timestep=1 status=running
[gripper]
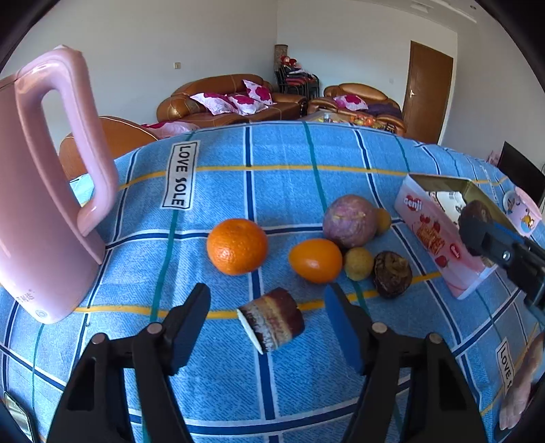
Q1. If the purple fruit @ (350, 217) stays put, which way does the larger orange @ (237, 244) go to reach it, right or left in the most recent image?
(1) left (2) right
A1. (2) right

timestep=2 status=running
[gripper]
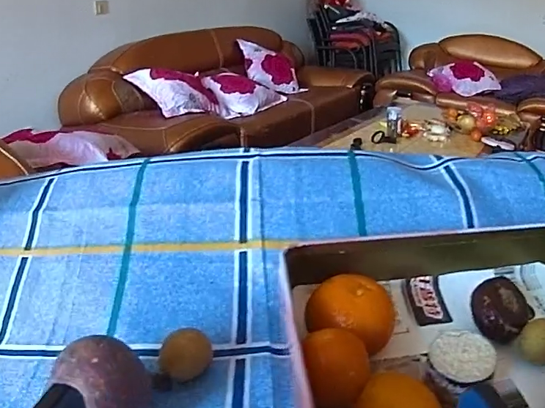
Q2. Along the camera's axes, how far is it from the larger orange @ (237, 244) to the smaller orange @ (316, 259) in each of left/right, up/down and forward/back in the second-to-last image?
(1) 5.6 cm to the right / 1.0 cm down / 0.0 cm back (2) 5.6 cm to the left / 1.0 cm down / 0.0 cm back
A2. (1) 5.6 cm to the right / 1.0 cm down / 0.0 cm back

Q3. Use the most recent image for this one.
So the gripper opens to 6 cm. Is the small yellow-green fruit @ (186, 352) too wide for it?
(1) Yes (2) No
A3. (2) No

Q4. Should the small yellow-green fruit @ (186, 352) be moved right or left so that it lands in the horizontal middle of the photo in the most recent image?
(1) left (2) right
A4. (2) right

